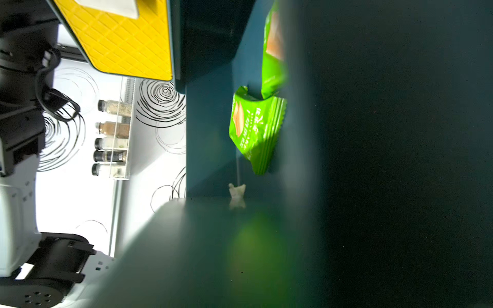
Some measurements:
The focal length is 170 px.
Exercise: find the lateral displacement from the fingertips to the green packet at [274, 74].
In the left-right direction, the green packet at [274, 74] is displaced from the claw by 1.9 centimeters right.
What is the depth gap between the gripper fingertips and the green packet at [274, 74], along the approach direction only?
The green packet at [274, 74] lies ahead of the gripper tips, along the gripper axis, by 4.9 centimeters.
